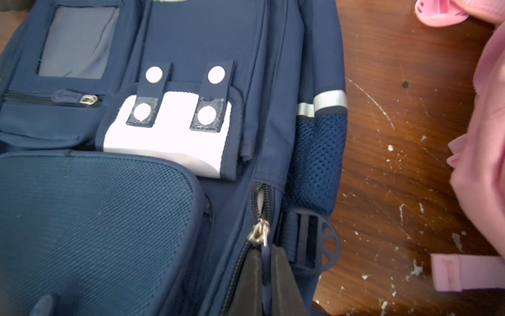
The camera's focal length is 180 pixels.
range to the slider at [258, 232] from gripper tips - 0.6in
